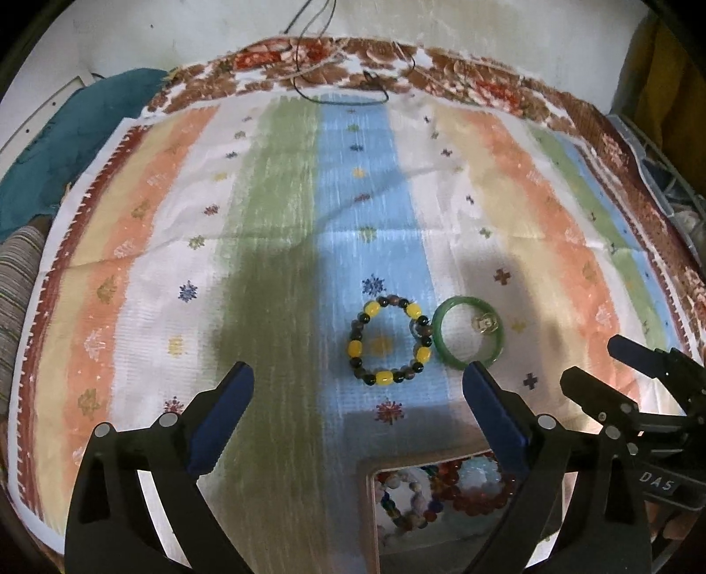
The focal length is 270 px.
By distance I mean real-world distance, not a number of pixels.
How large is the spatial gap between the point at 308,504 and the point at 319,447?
0.05m

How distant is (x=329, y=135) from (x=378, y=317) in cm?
30.4

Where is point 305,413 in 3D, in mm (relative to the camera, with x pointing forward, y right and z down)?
(195, -41, 96)

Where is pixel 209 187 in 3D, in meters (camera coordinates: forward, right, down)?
(0.306, -0.199, -0.139)

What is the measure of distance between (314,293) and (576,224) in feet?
1.44

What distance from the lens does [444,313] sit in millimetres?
247

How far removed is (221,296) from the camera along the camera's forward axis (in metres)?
0.24

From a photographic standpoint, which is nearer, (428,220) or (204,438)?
(204,438)

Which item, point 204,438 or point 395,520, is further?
point 395,520

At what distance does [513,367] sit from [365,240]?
7.80 inches

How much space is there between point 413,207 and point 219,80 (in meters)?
0.64

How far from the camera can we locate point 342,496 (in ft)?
0.54

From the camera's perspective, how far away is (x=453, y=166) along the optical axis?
355 mm

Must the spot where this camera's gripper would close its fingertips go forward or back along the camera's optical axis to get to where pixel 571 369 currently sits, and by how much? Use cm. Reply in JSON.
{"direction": "back", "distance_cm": 2.0}

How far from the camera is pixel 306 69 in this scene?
1.668ft

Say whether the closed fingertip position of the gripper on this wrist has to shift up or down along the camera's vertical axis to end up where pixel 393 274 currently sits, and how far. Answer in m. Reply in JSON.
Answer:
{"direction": "up", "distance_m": 0.051}

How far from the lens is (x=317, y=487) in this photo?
0.17 m

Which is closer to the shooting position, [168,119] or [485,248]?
[485,248]

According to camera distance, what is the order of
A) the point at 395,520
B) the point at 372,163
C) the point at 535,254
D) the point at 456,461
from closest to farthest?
the point at 395,520, the point at 456,461, the point at 535,254, the point at 372,163

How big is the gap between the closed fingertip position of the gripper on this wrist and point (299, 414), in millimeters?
99

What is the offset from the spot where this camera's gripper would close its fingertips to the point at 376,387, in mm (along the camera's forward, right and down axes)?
(82, 16, 44)

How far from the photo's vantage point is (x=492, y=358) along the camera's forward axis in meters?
0.23

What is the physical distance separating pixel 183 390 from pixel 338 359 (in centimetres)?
14.2

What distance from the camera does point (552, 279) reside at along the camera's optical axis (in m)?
0.28

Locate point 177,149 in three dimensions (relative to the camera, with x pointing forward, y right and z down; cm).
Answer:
(35.1, -31.7, -24.8)

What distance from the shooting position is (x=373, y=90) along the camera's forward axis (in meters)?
0.49

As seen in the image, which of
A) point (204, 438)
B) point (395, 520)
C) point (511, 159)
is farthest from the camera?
point (511, 159)
